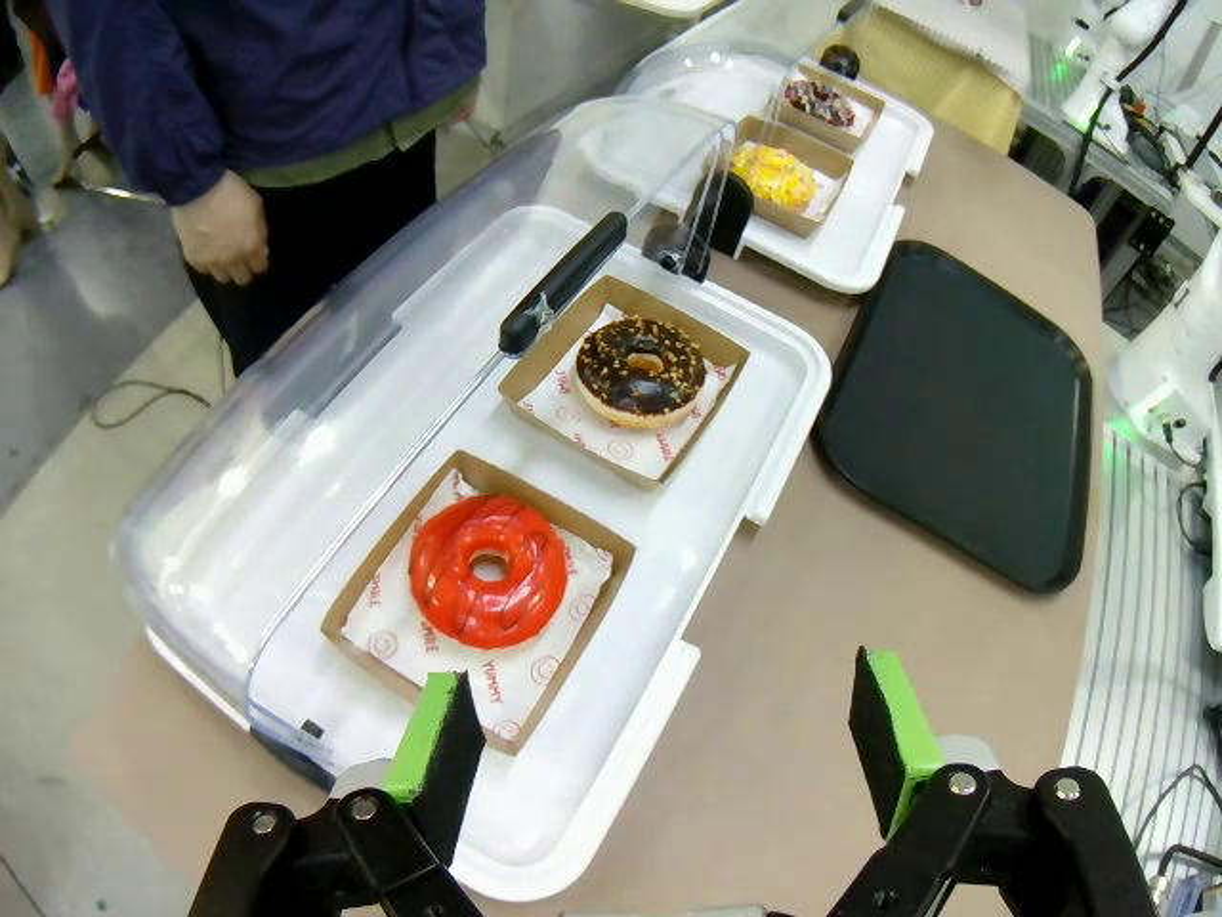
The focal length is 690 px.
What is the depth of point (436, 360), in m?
0.496
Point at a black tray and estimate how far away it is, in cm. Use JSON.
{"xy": [957, 411], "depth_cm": 55.5}
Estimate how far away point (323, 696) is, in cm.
35.9
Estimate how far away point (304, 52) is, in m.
0.486
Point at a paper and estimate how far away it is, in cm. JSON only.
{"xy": [558, 405], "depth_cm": 48.7}
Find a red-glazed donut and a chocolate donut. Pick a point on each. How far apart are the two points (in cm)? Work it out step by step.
Red-glazed donut: at (482, 612), depth ≈ 36.8 cm
Chocolate donut: at (638, 363), depth ≈ 48.8 cm
Offset across the image ≈ 17.7 cm
Depth offset = 48.8 - 36.8 = 12.0 cm
Distance = sqrt(offset across the image^2 + depth offset^2) = sqrt(17.7^2 + 12.0^2) = 21.4 cm
